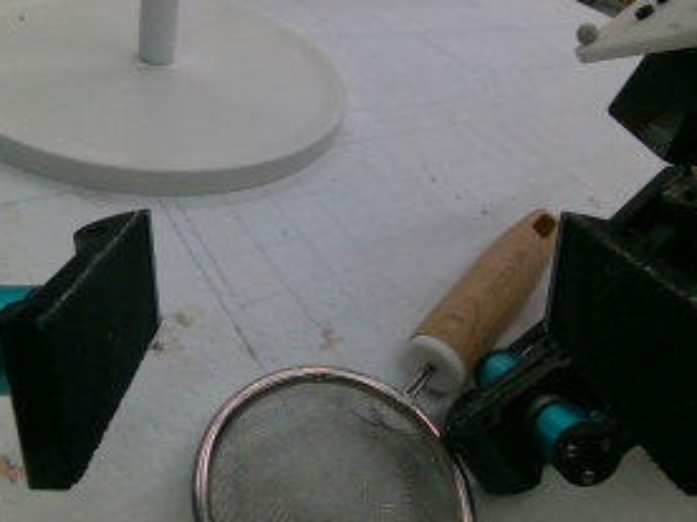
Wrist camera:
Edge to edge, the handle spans 2 cm.
